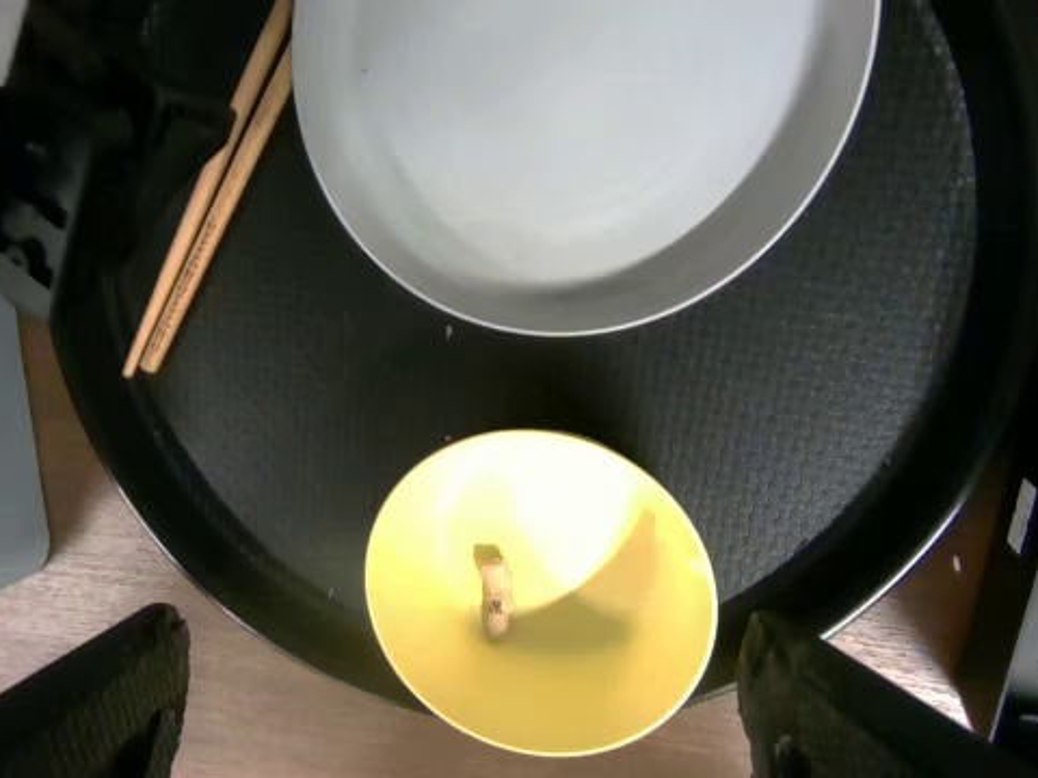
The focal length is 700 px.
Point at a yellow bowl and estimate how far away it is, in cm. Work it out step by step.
Pixel: (563, 690)
Edges: (415, 468), (664, 717)
Size in pixels = √((664 − 415)² + (717 − 468)²) = 352 px
Actual size ≈ 11.8 cm
Distance from the camera = focal length × actual size ÷ size in pixels = 700 × 11.8 ÷ 352 = 23.5 cm
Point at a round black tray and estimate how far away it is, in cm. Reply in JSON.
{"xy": [807, 398], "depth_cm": 24.9}
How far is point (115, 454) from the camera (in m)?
0.305
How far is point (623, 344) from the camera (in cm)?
26.1
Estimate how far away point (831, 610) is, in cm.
24.8
